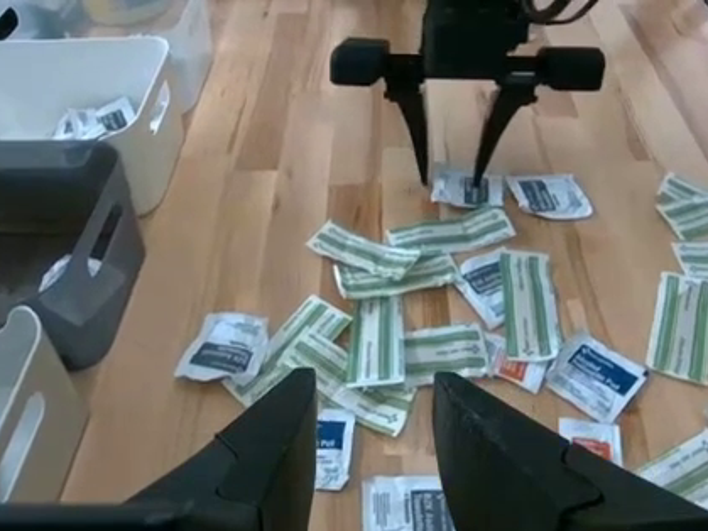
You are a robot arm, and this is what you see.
Looking through the camera, which side of the white packet at pixel column 225, row 352 does the green-and-white strip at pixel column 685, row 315 sit on, left or right?
(A) right (B) left
A
After mirroring the image left-to-right, would the white packet at pixel column 225, row 352 sit to the right or left of the green-and-white strip?
(A) right (B) left
A
